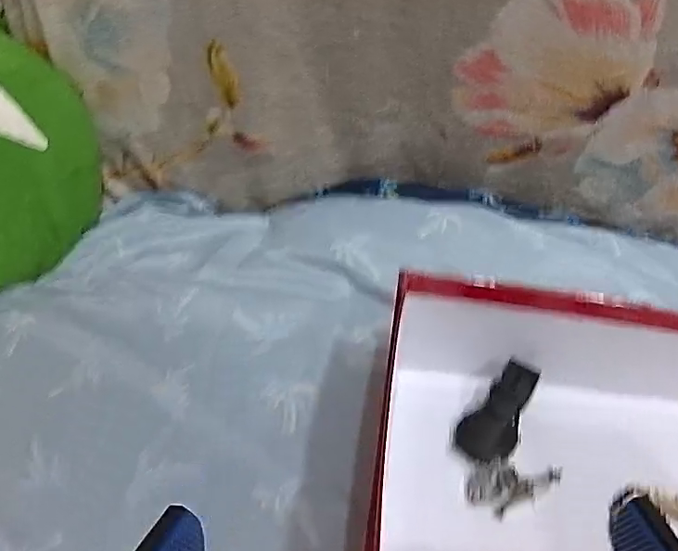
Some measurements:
Let me know whether the spot at pixel <326, 450> is farther from the camera than 30 centimetres.

Yes.

Let me know whether the spot at pixel <510, 455> is farther from the camera than 20 centimetres.

Yes.

Let me know whether the spot at pixel <310, 379> is farther from the camera than 20 centimetres.

Yes.

Let me know whether the spot at pixel <70, 104> is farther from the camera than 38 centimetres.

Yes.

Let me know whether the spot at pixel <492, 202> is farther from the camera than 80 centimetres.

No.

Let me know whether the spot at pixel <587, 258> is farther from the camera than 90 centimetres.

No.

Is the spot at pixel <43, 268> out past 110 centimetres from the camera?

No.

